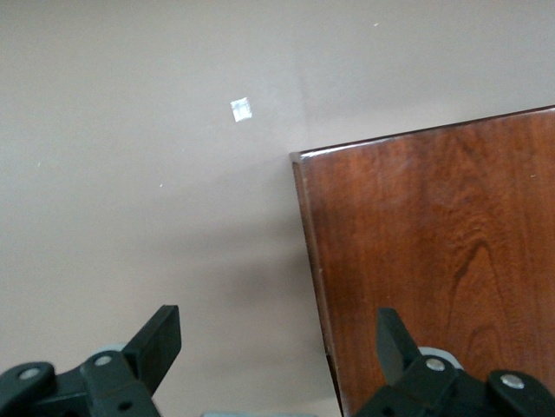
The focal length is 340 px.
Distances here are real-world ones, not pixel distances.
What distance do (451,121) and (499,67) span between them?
0.102 meters

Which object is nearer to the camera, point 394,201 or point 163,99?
point 394,201

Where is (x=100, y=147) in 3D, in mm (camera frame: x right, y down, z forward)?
(-266, -96, 493)

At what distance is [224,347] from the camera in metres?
0.552

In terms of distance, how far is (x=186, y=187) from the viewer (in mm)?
507

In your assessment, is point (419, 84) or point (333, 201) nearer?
point (333, 201)

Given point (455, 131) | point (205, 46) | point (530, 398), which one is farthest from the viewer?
point (205, 46)

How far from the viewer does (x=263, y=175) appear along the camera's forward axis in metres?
0.508

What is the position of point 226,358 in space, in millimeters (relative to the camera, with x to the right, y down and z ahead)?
(-89, 242, 555)

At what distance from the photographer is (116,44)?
1.547ft

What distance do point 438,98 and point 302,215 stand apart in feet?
0.877

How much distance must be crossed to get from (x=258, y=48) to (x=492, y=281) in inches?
16.32

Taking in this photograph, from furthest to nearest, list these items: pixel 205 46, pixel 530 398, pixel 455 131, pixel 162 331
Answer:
pixel 205 46
pixel 455 131
pixel 162 331
pixel 530 398

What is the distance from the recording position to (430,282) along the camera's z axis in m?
0.323

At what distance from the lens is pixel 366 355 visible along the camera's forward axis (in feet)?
1.090

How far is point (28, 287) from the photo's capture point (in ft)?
1.718

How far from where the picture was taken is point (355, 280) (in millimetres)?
319

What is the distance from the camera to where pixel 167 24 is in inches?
18.50

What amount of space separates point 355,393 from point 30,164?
536 millimetres

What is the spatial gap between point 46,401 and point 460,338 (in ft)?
1.148

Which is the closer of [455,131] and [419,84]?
[455,131]

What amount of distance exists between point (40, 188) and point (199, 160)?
24.3cm

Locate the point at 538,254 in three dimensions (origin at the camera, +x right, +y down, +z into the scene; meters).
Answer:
(0.250, 0.041, 0.323)
